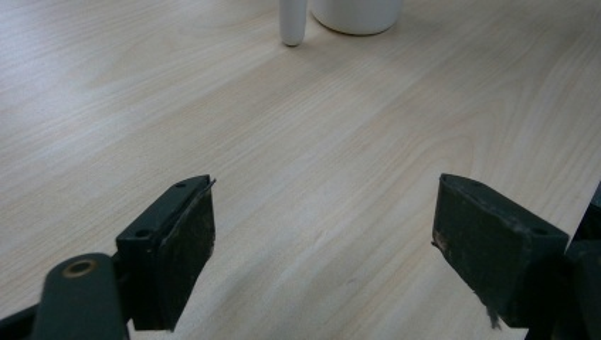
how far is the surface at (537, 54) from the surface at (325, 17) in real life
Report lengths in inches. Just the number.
6.3
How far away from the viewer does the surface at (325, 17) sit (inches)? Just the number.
8.9
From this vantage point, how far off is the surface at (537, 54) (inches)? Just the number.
8.9
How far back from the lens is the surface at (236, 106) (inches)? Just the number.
7.0
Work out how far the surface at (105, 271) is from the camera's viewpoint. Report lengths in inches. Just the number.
2.4
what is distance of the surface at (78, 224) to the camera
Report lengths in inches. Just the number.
5.2
